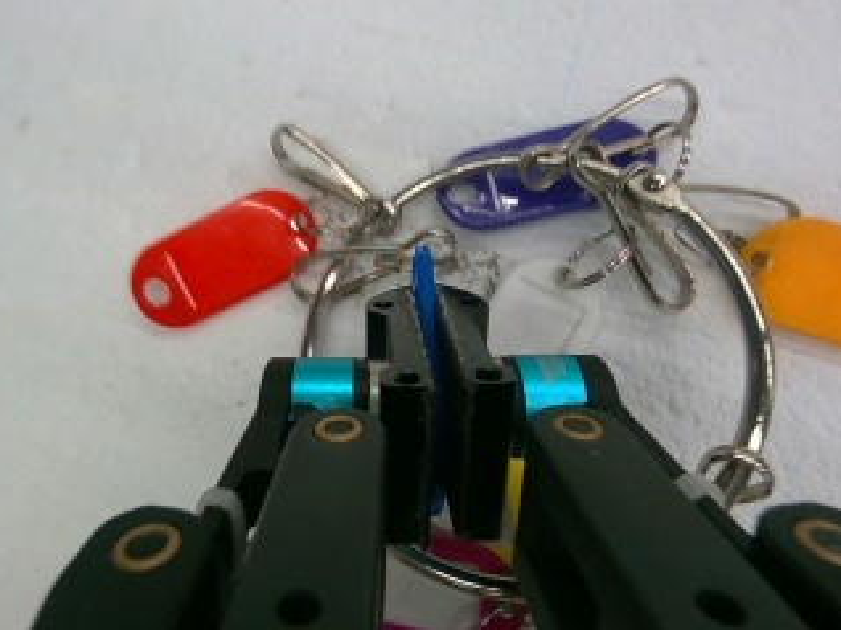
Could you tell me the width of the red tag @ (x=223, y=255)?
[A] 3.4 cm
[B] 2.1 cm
B
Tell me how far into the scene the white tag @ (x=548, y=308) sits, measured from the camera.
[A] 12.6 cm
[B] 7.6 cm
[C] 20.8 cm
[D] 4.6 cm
A
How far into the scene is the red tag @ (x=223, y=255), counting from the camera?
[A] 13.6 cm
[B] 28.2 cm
A
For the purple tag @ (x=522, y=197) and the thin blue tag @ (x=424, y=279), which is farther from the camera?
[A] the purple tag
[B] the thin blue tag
A
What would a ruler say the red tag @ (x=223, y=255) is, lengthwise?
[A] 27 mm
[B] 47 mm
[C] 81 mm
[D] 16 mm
B
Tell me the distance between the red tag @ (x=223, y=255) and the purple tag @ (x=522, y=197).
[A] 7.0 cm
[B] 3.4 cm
A
